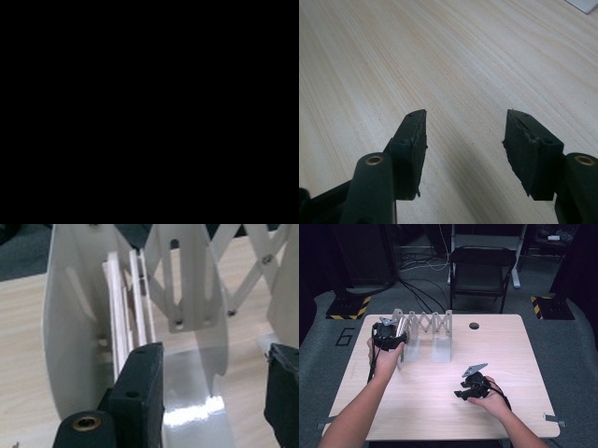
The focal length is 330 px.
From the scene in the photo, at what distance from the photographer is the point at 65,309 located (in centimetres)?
16.6

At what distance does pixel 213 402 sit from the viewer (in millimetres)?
289

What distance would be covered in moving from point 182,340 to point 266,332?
0.286 feet

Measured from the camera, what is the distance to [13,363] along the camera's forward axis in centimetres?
34.3

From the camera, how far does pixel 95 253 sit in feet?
0.764

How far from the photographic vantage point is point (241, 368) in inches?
12.14

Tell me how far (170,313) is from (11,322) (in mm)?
188

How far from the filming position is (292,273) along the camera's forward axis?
25.0 centimetres

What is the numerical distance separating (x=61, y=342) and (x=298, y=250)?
7.05 inches

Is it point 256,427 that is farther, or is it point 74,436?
point 256,427

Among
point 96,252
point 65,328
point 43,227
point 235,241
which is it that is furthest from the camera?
point 43,227

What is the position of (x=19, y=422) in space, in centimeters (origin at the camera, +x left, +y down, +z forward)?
(11.3, 7.7, 30.2)

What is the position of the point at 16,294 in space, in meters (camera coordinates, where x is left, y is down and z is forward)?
(0.152, -0.047, 0.407)

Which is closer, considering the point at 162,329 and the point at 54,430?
the point at 54,430

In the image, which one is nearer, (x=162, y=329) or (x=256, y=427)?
(x=256, y=427)

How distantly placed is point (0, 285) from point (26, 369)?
0.136 metres

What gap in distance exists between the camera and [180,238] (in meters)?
0.234

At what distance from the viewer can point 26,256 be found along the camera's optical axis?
1.522 metres

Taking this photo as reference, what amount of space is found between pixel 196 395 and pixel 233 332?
0.272 feet

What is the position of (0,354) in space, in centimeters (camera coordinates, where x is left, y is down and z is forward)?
(14.8, 1.9, 35.3)

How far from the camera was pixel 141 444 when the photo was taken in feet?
0.251

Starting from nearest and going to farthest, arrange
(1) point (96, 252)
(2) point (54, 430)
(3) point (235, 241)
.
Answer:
(1) point (96, 252) → (2) point (54, 430) → (3) point (235, 241)

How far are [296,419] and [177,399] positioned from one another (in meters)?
0.217
